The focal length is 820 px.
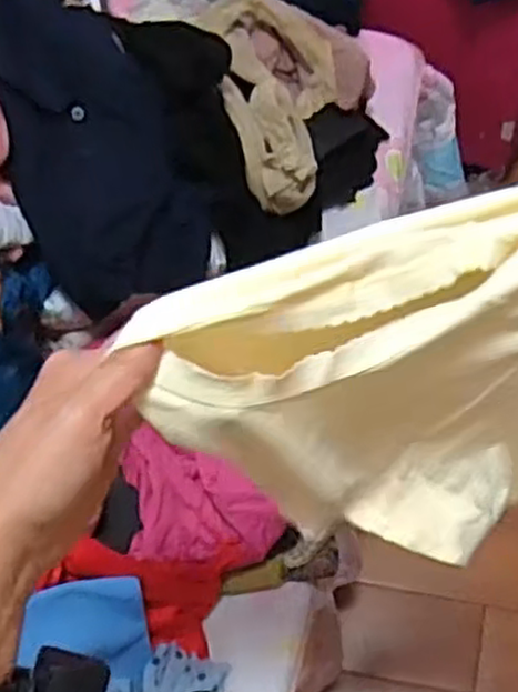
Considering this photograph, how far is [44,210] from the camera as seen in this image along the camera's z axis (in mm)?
800

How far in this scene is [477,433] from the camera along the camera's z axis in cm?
48.6

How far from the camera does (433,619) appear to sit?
135.5 centimetres

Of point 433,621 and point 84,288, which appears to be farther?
point 433,621

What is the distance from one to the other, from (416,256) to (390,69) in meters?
0.943

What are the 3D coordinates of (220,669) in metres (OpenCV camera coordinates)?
(-0.040, 0.336, 0.832)

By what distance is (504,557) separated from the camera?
56.89 inches

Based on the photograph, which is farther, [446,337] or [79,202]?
[79,202]

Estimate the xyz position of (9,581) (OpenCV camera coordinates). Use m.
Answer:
(-0.099, 0.096, 0.335)

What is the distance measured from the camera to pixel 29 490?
12.85 inches

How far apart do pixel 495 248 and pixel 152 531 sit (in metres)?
0.511

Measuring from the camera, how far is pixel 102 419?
1.113 ft

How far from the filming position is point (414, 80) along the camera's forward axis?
127.3 centimetres

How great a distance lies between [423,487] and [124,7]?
3.080 ft

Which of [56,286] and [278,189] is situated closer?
[56,286]

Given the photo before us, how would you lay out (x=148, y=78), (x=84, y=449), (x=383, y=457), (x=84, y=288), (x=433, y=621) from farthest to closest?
(x=433, y=621)
(x=148, y=78)
(x=84, y=288)
(x=383, y=457)
(x=84, y=449)

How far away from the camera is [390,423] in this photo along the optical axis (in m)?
0.482

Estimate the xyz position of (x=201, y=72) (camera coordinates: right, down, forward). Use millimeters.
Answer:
(-60, -301, 982)

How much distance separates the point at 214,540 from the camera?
2.729 feet

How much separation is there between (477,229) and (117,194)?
0.485m

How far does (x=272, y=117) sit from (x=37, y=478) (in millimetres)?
757

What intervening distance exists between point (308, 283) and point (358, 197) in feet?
2.658

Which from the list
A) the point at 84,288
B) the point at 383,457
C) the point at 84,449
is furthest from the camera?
the point at 84,288
